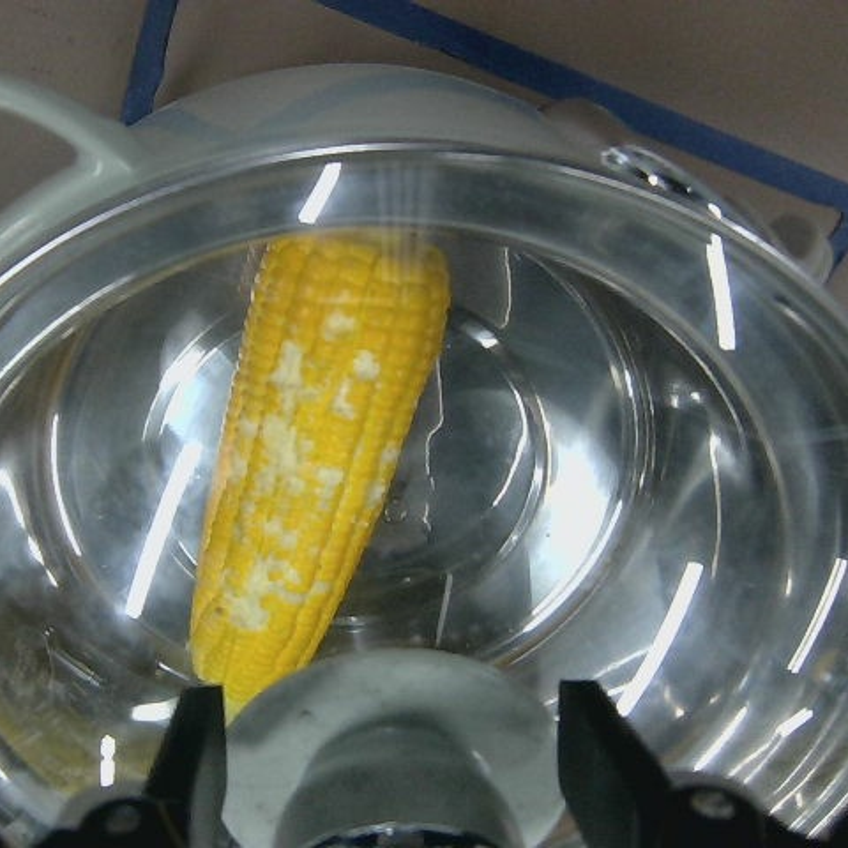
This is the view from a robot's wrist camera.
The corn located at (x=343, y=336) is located 0.088 meters from the end effector's fingertips.
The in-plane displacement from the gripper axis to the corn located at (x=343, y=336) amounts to 0.009 meters left and 0.076 meters up.
